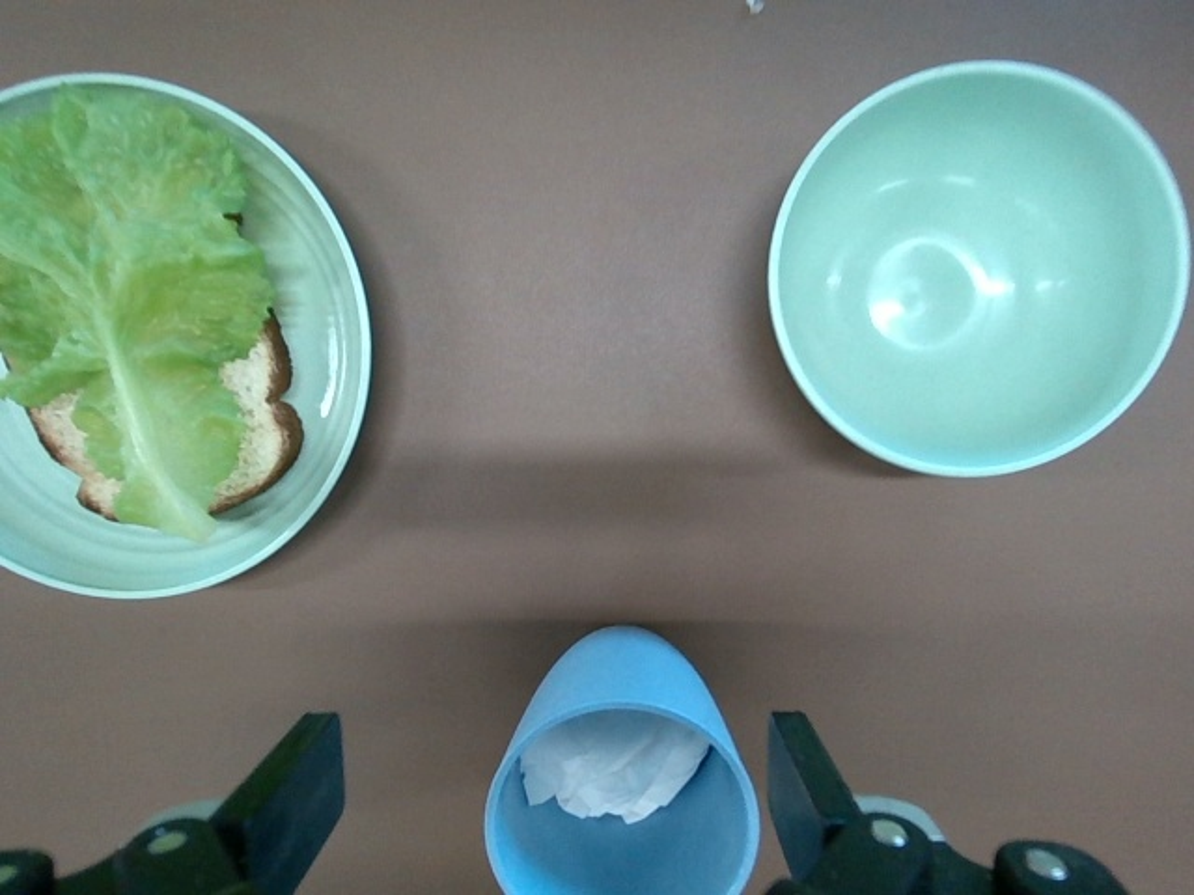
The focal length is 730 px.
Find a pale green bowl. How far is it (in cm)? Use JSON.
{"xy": [980, 271], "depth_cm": 27.5}
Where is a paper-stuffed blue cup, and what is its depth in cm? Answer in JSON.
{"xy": [653, 815], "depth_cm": 27.5}
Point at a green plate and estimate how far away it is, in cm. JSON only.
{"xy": [60, 545], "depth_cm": 29.4}
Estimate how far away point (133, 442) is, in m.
0.251
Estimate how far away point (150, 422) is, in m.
0.257
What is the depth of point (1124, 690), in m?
0.302
